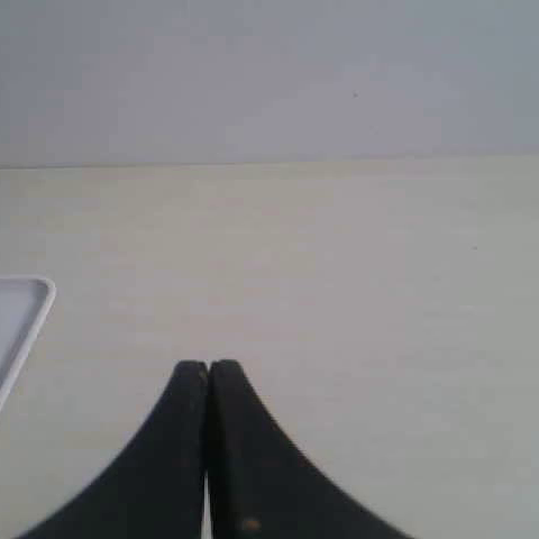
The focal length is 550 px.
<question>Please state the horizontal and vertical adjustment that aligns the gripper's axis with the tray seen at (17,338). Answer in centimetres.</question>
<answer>left by 14.4 centimetres, down by 14.1 centimetres</answer>
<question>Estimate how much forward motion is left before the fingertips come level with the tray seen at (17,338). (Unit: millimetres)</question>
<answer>277 millimetres</answer>
